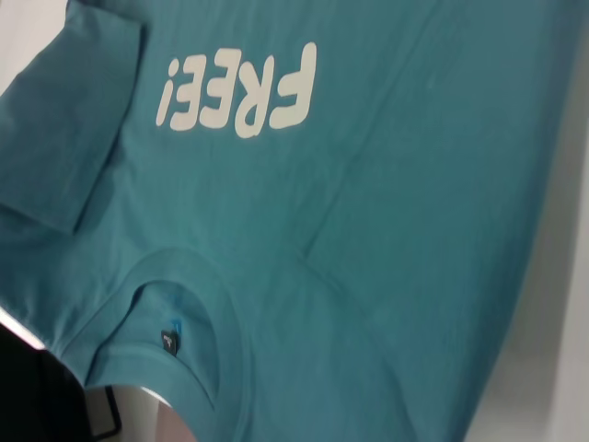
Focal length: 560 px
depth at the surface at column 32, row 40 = 718 mm
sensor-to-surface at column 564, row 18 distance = 233 mm
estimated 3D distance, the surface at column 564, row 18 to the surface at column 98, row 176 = 396 mm
